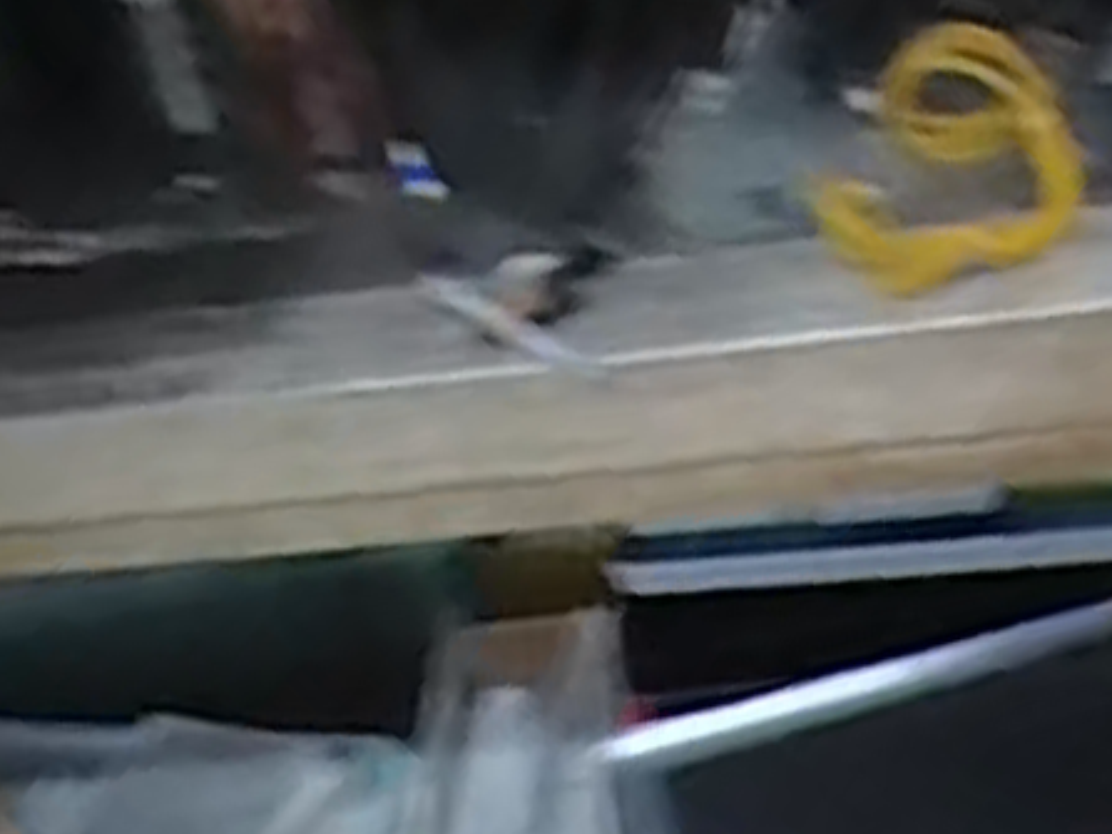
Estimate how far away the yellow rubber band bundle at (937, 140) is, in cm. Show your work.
Opposite edges: (813, 187), (1086, 185)
Physical size ≈ 4.4 cm
Size in pixels = √((1086 − 813)² + (187 − 185)²) = 273 px
Focal length ≈ 1850 px
Distance = focal length × physical size / size in pixels = 1850 × 4.4 / 273 = 29.8 cm
